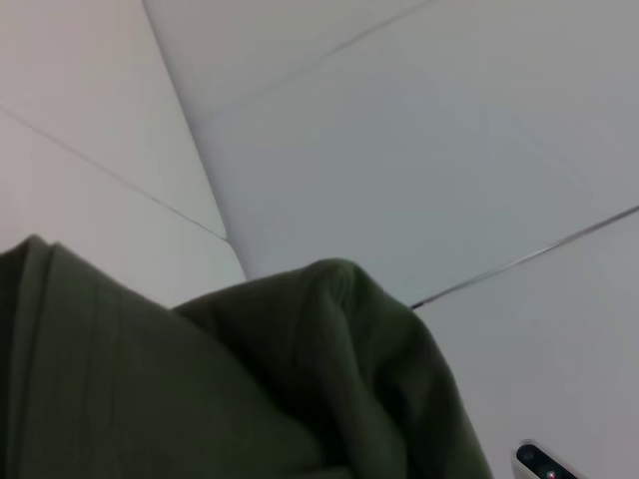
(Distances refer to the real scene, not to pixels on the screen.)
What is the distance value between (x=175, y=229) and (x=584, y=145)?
48.0 centimetres

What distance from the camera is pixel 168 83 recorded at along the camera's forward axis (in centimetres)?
87.3

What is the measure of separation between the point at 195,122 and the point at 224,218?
0.487 feet

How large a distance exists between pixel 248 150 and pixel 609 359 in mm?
507

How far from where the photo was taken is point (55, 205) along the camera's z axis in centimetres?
41.5

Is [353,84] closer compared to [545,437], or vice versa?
[545,437]

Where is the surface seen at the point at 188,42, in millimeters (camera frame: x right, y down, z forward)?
(-179, -288, 879)

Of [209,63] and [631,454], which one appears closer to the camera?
[631,454]

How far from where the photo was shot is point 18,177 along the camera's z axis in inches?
15.19

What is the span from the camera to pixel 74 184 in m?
0.455

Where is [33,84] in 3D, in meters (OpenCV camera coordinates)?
(-0.211, -0.120, 0.465)

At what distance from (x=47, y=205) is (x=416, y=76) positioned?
527mm

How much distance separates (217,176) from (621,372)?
544 mm

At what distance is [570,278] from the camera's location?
0.694 metres

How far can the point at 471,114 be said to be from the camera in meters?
0.759

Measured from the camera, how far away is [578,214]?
0.706 meters

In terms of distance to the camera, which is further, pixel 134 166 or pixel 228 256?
pixel 228 256

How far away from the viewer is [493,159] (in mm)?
742

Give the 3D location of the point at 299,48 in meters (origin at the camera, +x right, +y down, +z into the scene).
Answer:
(-0.019, -0.266, 0.834)

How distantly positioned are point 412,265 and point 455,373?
13.5 centimetres

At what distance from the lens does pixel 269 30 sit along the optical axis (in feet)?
2.790
